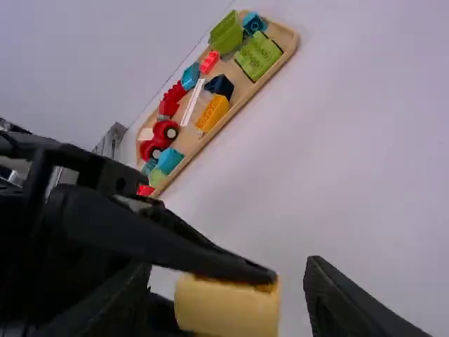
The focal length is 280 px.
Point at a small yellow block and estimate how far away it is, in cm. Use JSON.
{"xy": [228, 309], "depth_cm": 8.2}
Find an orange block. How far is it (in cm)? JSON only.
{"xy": [212, 112], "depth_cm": 42.6}
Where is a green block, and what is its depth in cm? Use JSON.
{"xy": [257, 56], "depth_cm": 41.6}
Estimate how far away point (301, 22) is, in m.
0.42
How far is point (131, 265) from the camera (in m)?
0.08
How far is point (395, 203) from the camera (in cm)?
21.1
